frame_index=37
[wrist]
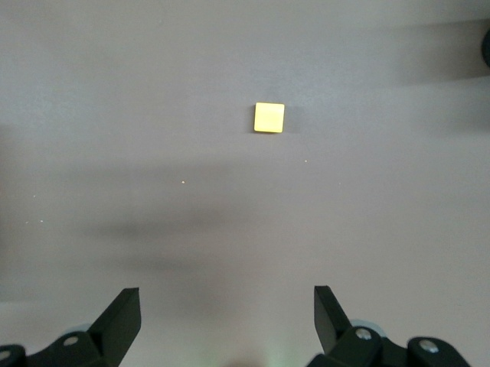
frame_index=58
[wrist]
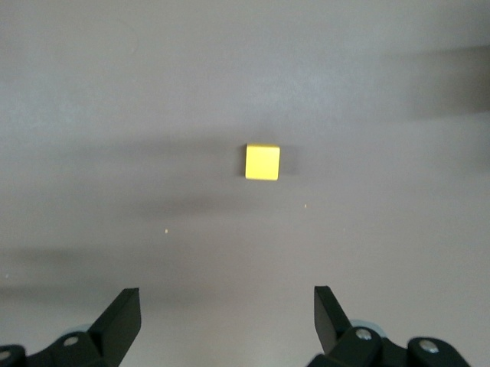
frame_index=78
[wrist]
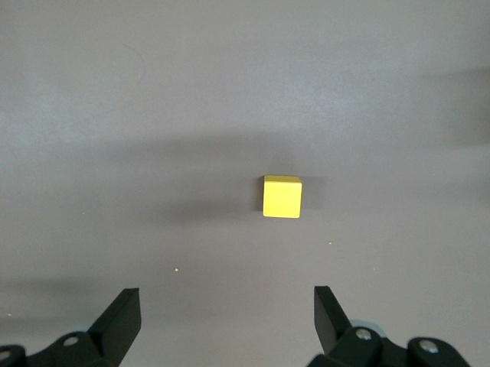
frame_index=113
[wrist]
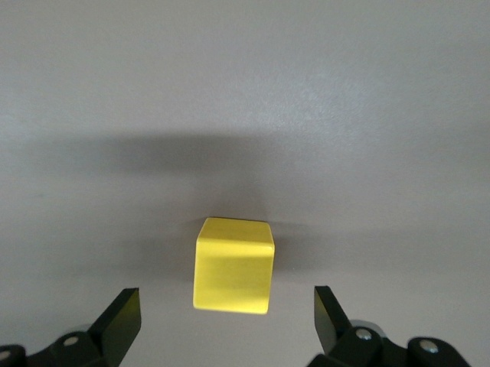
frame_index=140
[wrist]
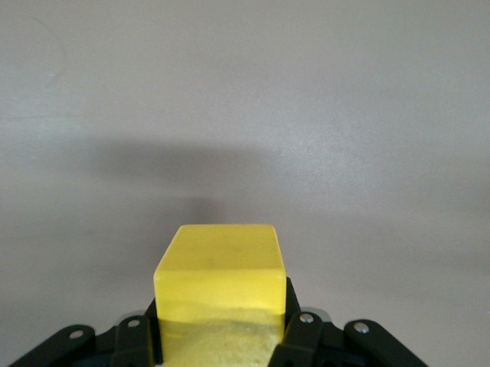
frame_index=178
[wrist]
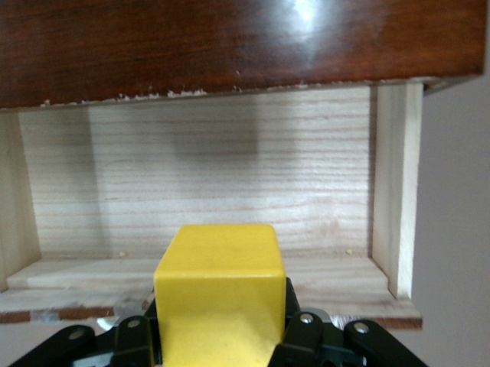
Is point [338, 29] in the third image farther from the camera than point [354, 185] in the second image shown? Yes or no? no
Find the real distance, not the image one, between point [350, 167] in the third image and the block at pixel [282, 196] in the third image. 11.6 cm
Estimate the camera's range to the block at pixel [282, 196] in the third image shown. 39.9 cm
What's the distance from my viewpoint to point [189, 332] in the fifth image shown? 11.6 cm
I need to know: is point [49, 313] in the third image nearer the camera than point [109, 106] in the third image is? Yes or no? no
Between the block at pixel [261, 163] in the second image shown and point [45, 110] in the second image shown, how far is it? 36.4 cm
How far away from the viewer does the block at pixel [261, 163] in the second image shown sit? 44.9 cm
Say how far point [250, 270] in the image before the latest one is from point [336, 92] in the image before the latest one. 19.4 cm
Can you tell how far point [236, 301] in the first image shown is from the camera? 64.9 cm
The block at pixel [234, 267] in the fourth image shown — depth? 19.3 cm
